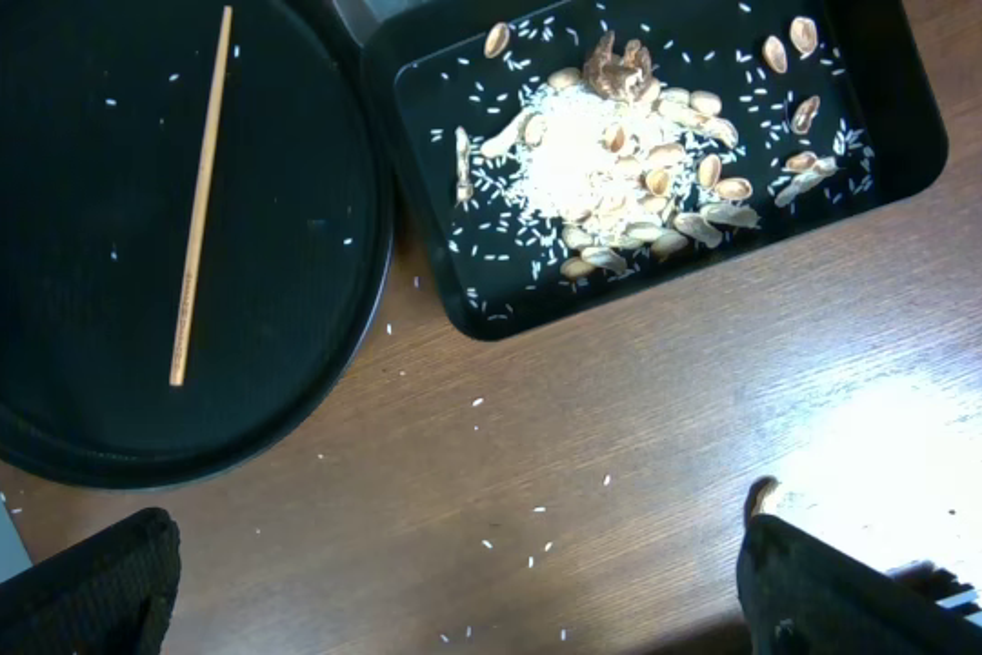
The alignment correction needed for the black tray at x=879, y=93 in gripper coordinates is 23 cm right and 5 cm up.
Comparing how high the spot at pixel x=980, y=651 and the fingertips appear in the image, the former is lower.
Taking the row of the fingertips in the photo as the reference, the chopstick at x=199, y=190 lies above it.
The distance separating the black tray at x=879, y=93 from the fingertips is 36 cm.
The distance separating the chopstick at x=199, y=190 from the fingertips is 35 cm.
